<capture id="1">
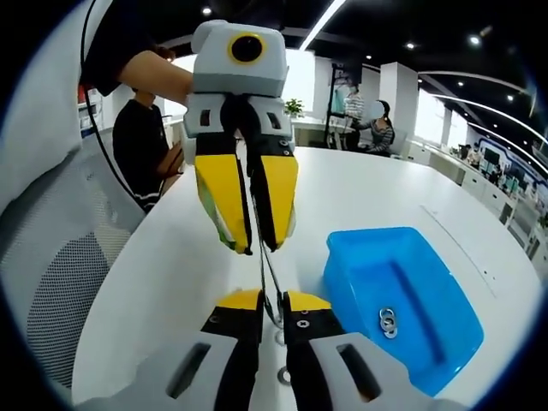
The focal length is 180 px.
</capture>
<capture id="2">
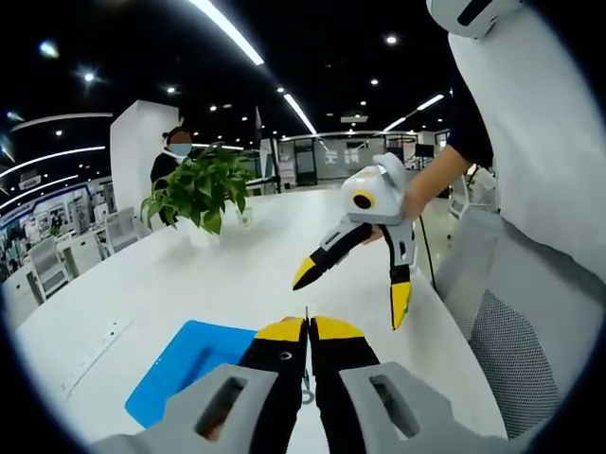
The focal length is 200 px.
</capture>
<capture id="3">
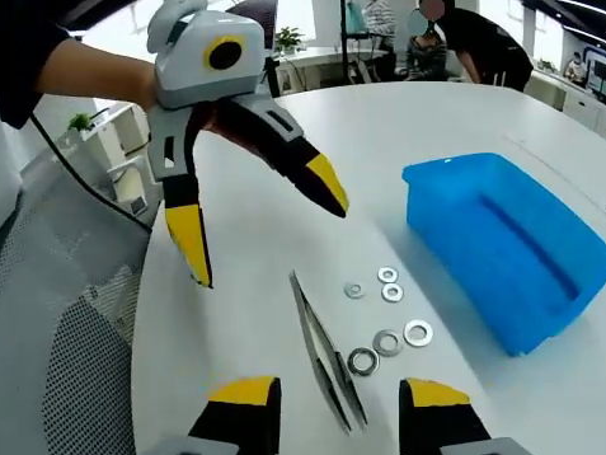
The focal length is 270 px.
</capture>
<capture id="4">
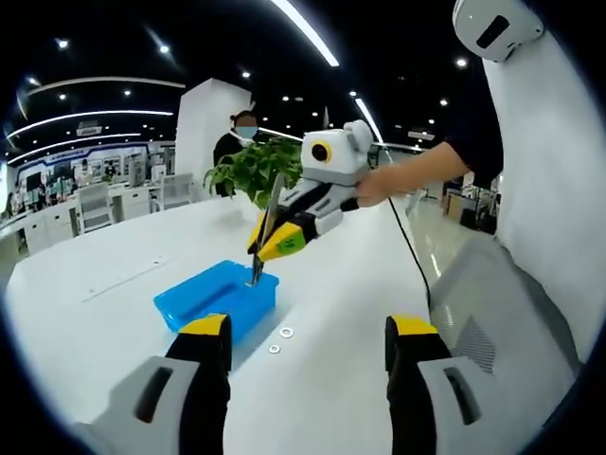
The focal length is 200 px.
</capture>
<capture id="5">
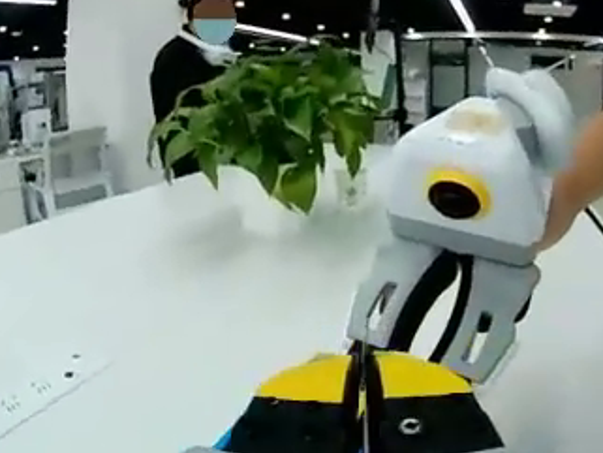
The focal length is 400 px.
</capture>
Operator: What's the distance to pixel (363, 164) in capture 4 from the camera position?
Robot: 9.1 inches.
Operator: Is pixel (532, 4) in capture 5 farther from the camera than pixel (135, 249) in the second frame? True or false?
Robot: True.
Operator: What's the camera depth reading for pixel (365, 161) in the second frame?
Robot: 210.5 inches.
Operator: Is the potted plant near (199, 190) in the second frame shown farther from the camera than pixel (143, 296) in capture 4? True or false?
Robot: True.
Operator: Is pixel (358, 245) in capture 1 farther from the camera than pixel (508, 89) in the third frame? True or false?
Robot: False.
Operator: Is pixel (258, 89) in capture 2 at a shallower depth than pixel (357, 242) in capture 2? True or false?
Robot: False.
